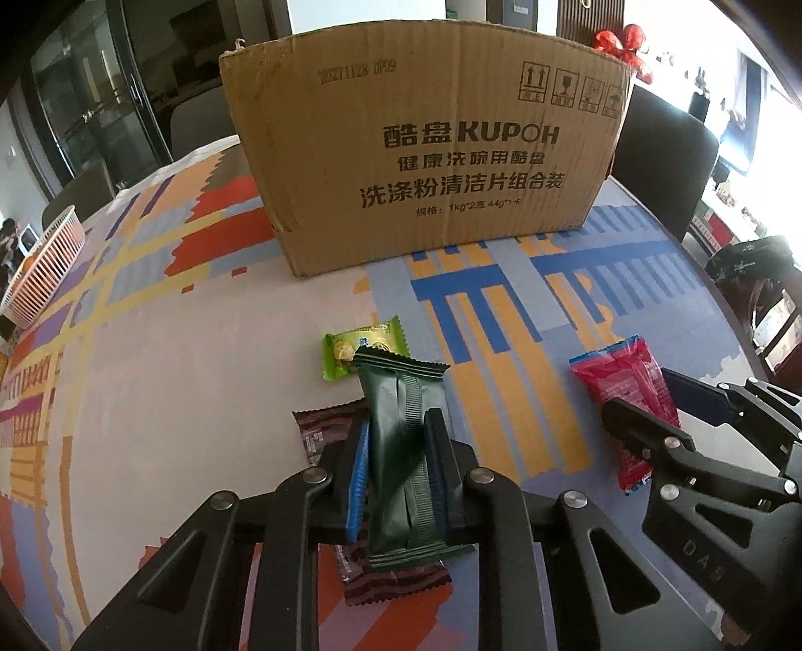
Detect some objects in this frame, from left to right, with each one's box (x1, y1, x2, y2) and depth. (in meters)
dark gray chair: [170, 86, 236, 160], 0.447 m
brown cardboard box: [220, 21, 631, 276], 0.124 m
brown snack packet: [293, 398, 366, 465], 0.141 m
green candy packet: [322, 315, 409, 380], 0.152 m

